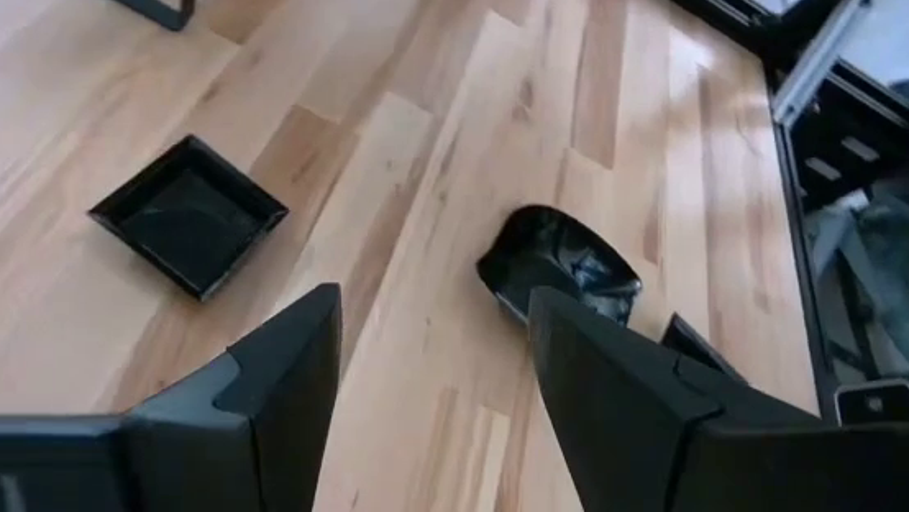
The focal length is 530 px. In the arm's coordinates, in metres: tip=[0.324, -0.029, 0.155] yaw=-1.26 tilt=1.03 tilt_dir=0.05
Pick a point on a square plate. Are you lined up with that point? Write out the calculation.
Square plate: at (189, 217)
Where the gripper would land, going straight down: (280, 458)
Offset right in the picture ≈ -0.059 m
Offset up in the picture ≈ 0.098 m
Picture right, in the arm's axes = (cos(yaw), sin(yaw)) = (cos(-1.26), sin(-1.26)) = (0.306, -0.952)
Picture up, in the arm's axes = (-sin(yaw), cos(yaw)) = (0.952, 0.306)
Move = offset right × picture right + offset up × picture up = -0.059 × (0.306, -0.952) + 0.098 × (0.952, 0.306) = (0.075, 0.086) m
Goal = tip + move = (0.324, -0.029) + (0.075, 0.086) = (0.399, 0.057) m
Length of the move = √(0.075² + 0.086²) = 0.114 m
Lined up (within 0.02 m)? 0.114 ≥ 0.02, so no
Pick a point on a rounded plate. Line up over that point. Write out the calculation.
Rounded plate: at (558, 265)
Where the gripper would land, going straight down: (280, 458)
Offset right in the picture ≈ 0.132 m
Offset up in the picture ≈ 0.104 m
Picture right, in the arm's axes = (cos(yaw), sin(yaw)) = (cos(-1.26), sin(-1.26)) = (0.306, -0.952)
Picture up, in the arm's axes = (-sin(yaw), cos(yaw)) = (0.952, 0.306)
Move = offset right × picture right + offset up × picture up = 0.132 × (0.306, -0.952) + 0.104 × (0.952, 0.306) = (0.139, -0.094) m
Goal = tip + move = (0.324, -0.029) + (0.139, -0.094) = (0.463, -0.123) m
Length of the move = √(0.139² + (-0.094)²) = 0.168 m
Lined up before the move (within 0.02 m)? 0.168 ≥ 0.02, so no
